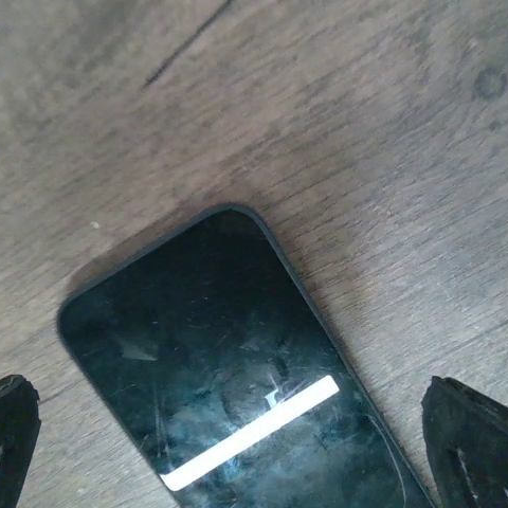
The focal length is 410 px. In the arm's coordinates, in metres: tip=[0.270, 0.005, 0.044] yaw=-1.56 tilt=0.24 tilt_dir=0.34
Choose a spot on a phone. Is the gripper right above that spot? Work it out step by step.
Phone: at (202, 343)
Spot straight below the gripper: (237, 351)
Offset right in the picture ≈ -0.011 m
Offset up in the picture ≈ 0.002 m
Picture right, in the arm's axes = (cos(yaw), sin(yaw)) = (cos(-1.56), sin(-1.56)) = (0.011, -1.000)
Picture up, in the arm's axes = (-sin(yaw), cos(yaw)) = (1.000, 0.011)
Move = offset right · picture right + offset up · picture up = -0.011 · (0.011, -1.000) + 0.002 · (1.000, 0.011) = (0.002, 0.011) m
Target = tip + move = (0.270, 0.005) + (0.002, 0.011) = (0.272, 0.016) m
Distance to move = √(0.002² + 0.011²) = 0.011 m
Lined up (within 0.02 m)? 0.011 < 0.02, so yes
